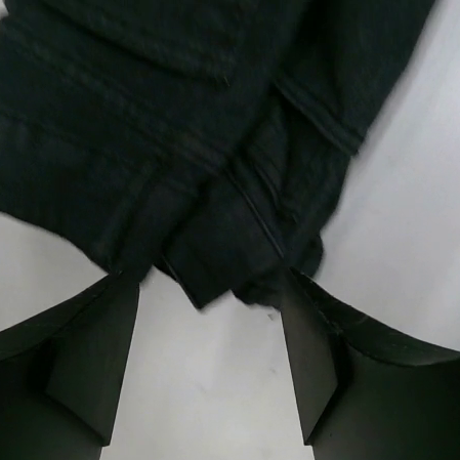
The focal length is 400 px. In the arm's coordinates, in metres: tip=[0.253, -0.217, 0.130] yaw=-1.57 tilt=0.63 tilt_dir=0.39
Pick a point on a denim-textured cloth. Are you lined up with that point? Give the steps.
Denim-textured cloth: at (175, 125)
Going straight down, the gripper lands at: (246, 220)
Error right in the picture ≈ -0.034 m
Error up in the picture ≈ 0.051 m
Picture right, in the arm's axes = (cos(yaw), sin(yaw)) = (cos(-1.57), sin(-1.57)) = (0.001, -1.000)
Picture up, in the arm's axes = (-sin(yaw), cos(yaw)) = (1.000, 0.001)
Move = error right × picture right + error up × picture up = -0.034 × (0.001, -1.000) + 0.051 × (1.000, 0.001) = (0.051, 0.034) m
New position = tip + move = (0.253, -0.217) + (0.051, 0.034) = (0.304, -0.183) m
Distance to move = √(0.051² + 0.034²) = 0.061 m
Lined up (within 0.02 m)? 0.061 ≥ 0.02, so no
